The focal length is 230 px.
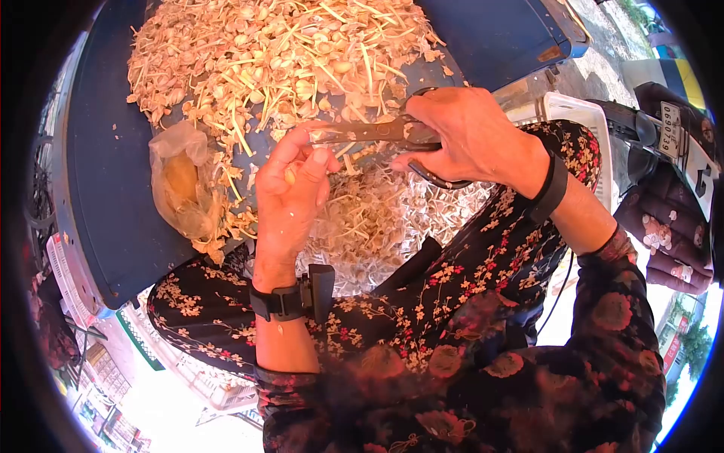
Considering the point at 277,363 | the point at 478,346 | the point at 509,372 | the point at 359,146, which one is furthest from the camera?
the point at 359,146

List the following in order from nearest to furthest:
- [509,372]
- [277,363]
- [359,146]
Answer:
1. [509,372]
2. [277,363]
3. [359,146]

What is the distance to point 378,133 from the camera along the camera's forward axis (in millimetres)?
197

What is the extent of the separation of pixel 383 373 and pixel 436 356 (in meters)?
0.07

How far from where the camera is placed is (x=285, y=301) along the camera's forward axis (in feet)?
0.70

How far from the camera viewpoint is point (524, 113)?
1.431 feet

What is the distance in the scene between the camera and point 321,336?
0.29m

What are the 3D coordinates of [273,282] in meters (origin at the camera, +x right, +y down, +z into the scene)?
(-0.098, 0.049, 0.205)

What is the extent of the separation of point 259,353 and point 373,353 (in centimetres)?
14.0

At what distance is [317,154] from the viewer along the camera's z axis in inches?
7.74

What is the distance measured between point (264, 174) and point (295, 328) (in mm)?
163

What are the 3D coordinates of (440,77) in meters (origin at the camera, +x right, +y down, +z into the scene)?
(0.118, -0.280, 0.344)

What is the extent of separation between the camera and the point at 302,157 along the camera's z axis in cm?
21.5

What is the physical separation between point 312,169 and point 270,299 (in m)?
0.13

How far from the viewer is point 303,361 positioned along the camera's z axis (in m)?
0.23

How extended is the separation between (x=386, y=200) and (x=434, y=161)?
0.950 ft

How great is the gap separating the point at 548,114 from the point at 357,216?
49.2cm

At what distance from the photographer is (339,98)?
0.33 metres

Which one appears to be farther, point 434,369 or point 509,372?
point 434,369

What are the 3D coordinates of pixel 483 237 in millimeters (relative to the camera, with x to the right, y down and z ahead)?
(147, 9, 292)

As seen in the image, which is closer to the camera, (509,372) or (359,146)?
(509,372)

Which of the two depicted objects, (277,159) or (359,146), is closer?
(277,159)

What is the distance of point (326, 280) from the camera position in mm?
258
